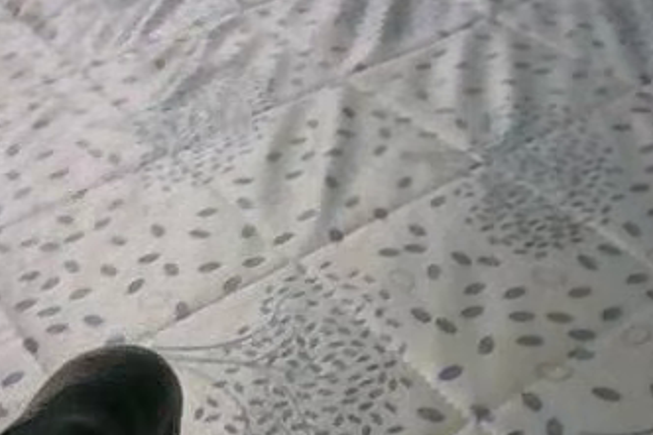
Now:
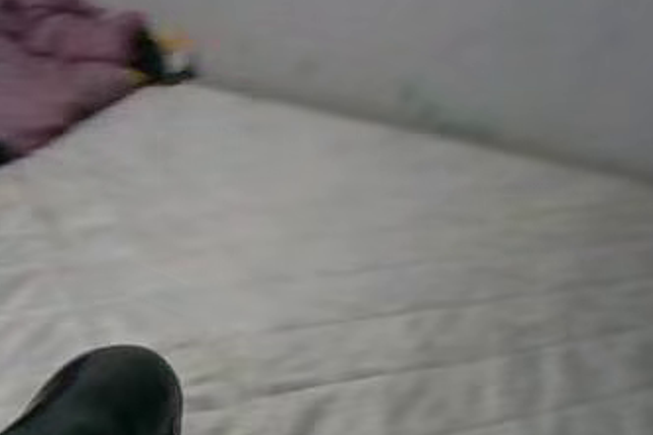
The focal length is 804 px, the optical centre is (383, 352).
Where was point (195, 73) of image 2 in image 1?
out of view
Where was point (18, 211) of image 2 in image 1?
out of view
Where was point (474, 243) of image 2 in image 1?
out of view
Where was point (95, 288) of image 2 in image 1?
out of view
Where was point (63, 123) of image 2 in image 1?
out of view
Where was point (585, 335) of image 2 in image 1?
out of view
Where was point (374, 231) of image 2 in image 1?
out of view
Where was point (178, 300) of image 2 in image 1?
out of view
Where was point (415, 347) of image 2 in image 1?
out of view
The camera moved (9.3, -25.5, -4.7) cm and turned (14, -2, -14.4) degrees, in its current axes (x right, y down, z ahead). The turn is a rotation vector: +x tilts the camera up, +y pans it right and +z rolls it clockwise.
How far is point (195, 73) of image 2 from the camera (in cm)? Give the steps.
Match in image 1: out of view, so can't triangulate
Depth ≈ 145.8 cm
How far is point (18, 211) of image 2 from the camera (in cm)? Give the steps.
Match in image 1: out of view, so can't triangulate
Depth ≈ 96.8 cm
